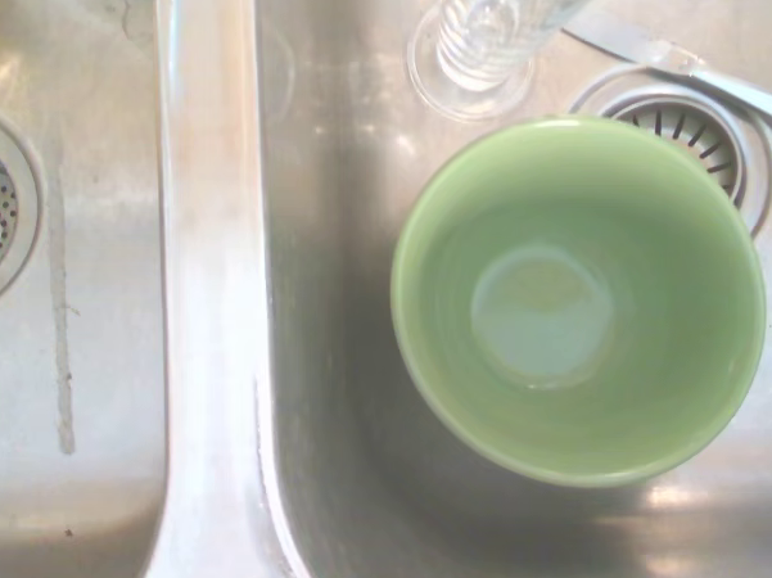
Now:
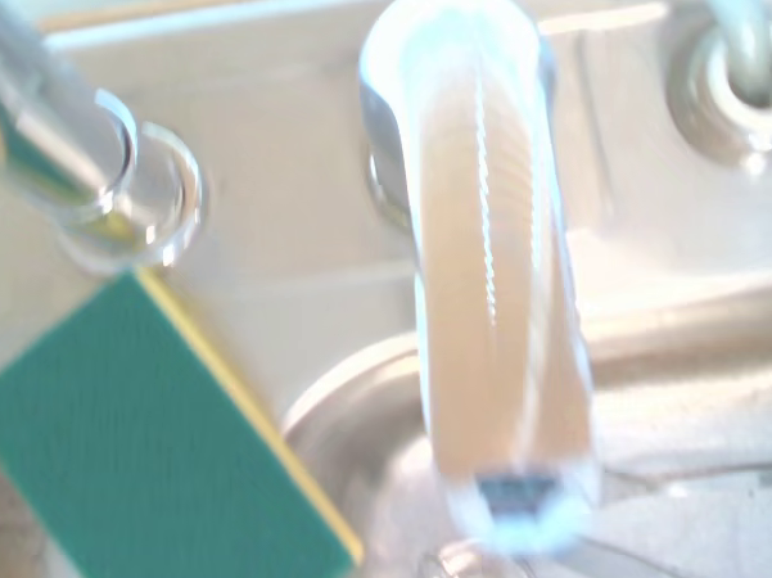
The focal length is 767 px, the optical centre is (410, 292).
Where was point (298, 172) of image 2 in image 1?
out of view
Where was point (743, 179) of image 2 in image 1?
out of view
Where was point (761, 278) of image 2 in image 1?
out of view
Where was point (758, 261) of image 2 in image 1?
out of view
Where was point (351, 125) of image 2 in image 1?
out of view
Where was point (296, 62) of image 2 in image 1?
out of view
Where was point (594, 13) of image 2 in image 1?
out of view
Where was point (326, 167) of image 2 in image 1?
out of view
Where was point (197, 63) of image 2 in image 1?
out of view
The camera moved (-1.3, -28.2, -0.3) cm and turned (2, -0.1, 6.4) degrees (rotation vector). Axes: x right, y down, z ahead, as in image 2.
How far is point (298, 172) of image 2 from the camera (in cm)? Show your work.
Same point in image 1: out of view, so can't triangulate
Depth by eye ≈ 27.6 cm
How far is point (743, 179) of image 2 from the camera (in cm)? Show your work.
Same point in image 1: out of view, so can't triangulate
Depth by eye ≈ 26.8 cm
